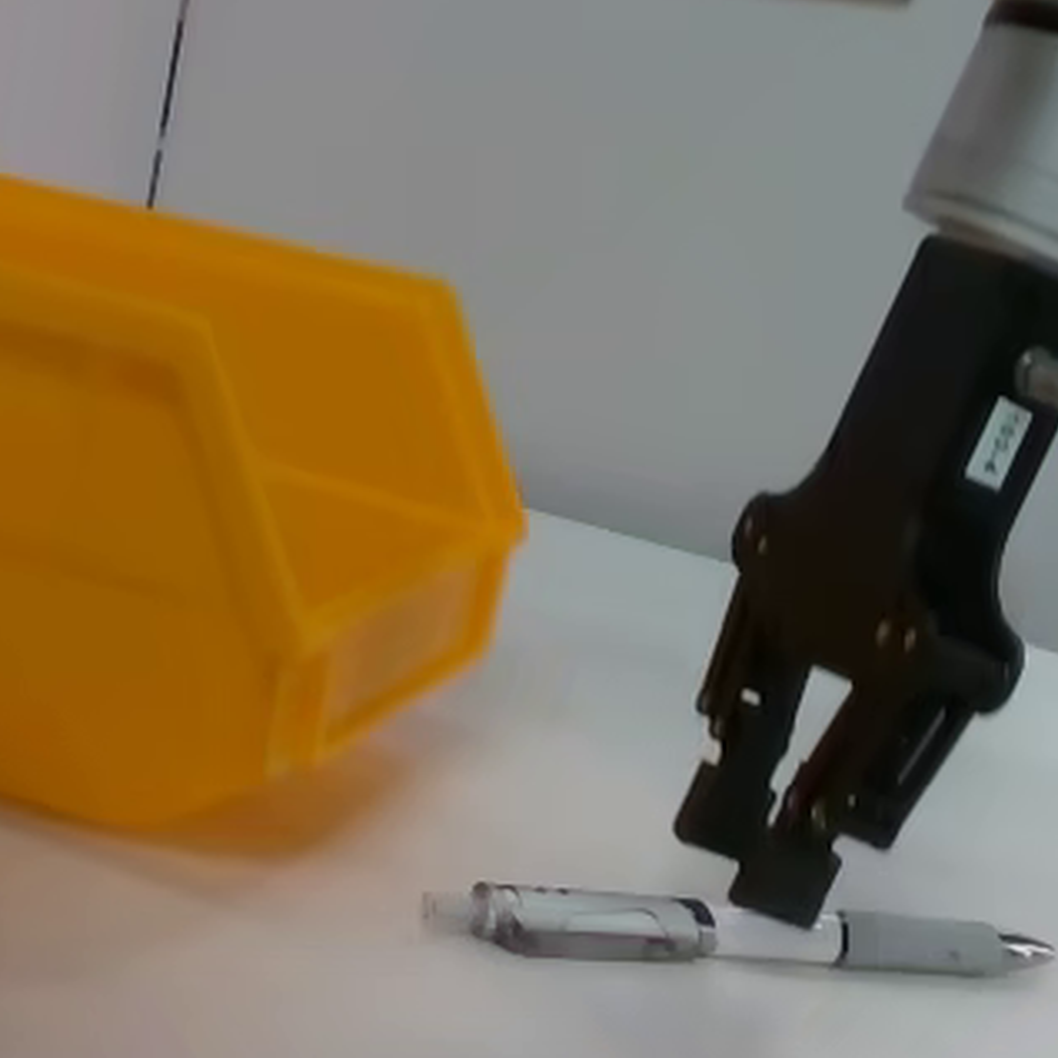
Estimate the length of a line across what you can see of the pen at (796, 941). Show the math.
Physical size ≈ 15.1 cm
Edges: (422, 913), (1049, 960)
Size in pixels = √((1049 − 422)² + (960 − 913)²) = 629 px
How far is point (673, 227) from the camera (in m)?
0.83
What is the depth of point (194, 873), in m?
0.44
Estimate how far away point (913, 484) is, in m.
0.42
